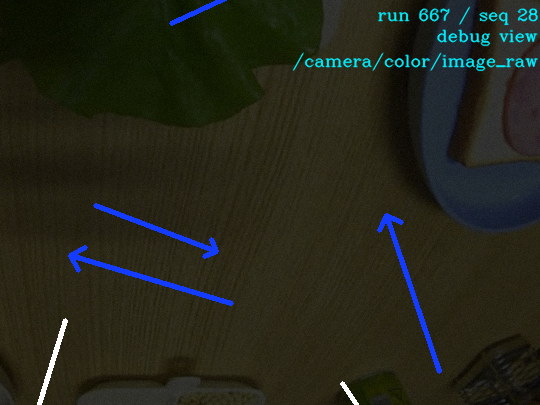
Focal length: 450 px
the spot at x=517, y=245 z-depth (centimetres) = 35.2
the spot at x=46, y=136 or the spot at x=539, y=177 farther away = spot at x=539, y=177
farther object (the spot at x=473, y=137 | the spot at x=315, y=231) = spot at x=315, y=231
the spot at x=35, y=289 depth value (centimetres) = 24.0
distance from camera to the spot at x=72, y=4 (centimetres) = 12.4
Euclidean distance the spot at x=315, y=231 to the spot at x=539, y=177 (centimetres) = 16.5
